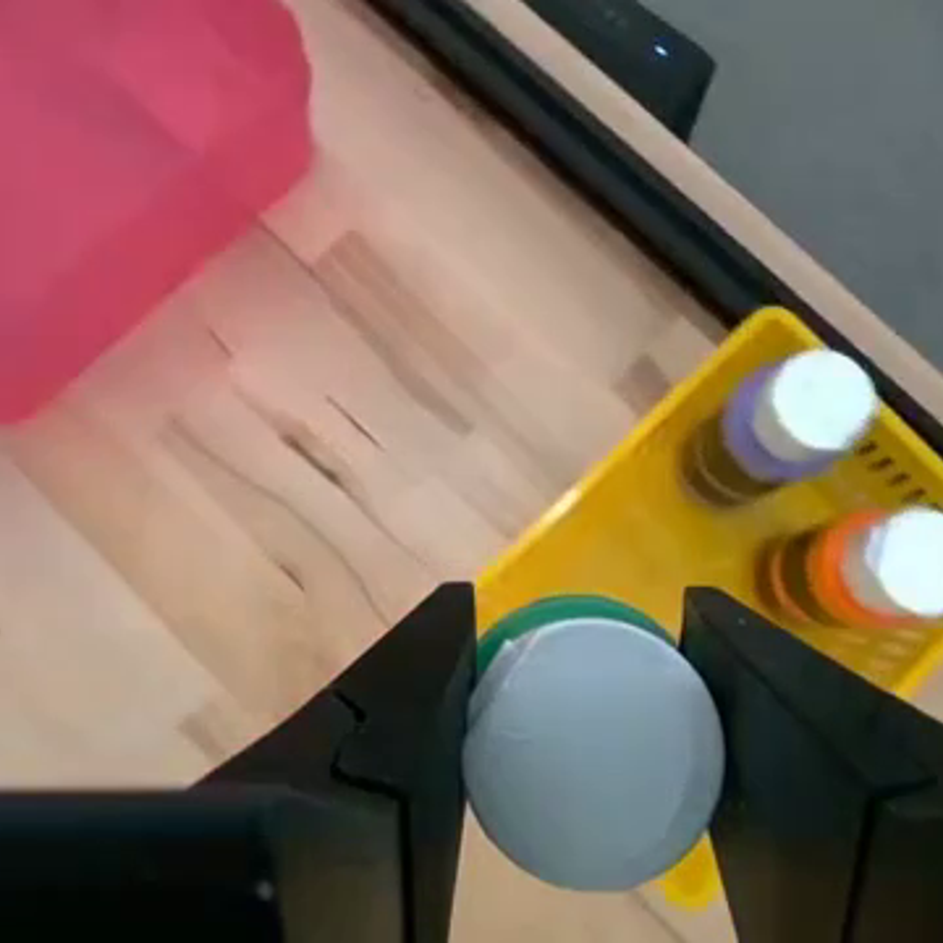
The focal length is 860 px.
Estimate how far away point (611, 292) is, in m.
0.333
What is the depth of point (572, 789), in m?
0.087
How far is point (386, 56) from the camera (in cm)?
34.8
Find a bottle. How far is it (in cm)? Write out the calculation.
Pixel: (792, 423)
Edges: (754, 376), (800, 479)
Apparent span = √((800 - 754)² + (479 - 376)²) = 113 px
Physical span ≈ 3.2 cm
Depth = focal length × physical span / apparent span = 860 × 3.2 / 113 = 24.4 cm
